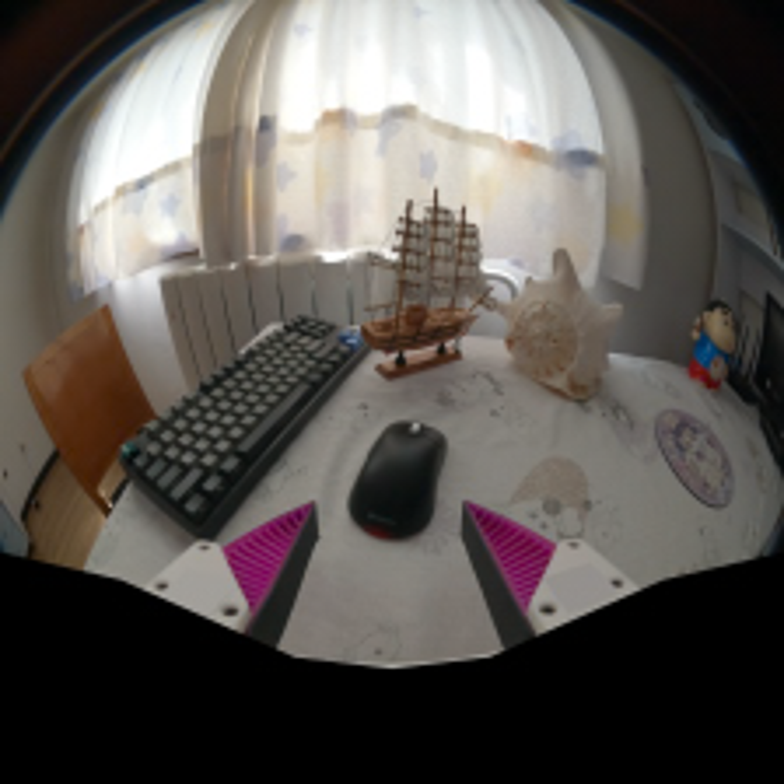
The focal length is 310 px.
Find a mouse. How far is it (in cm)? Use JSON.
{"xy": [393, 495], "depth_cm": 22.3}
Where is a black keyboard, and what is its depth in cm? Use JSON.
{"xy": [201, 460], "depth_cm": 21.7}
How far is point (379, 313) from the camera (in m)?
0.346
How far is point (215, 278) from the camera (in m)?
0.647
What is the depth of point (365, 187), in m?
0.558
